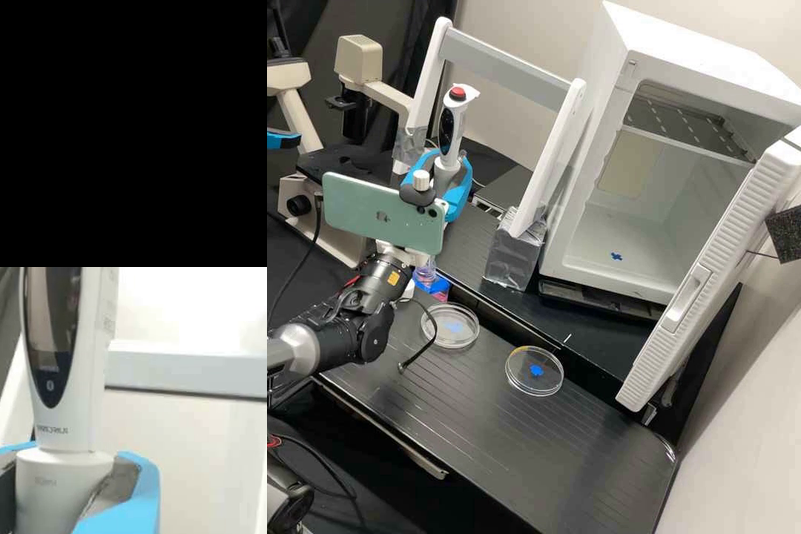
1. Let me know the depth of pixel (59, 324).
0.113m.
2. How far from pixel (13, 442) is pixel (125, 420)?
0.812m.
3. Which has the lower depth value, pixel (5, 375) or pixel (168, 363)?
Pixel (168, 363).
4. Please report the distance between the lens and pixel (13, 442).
0.441m.
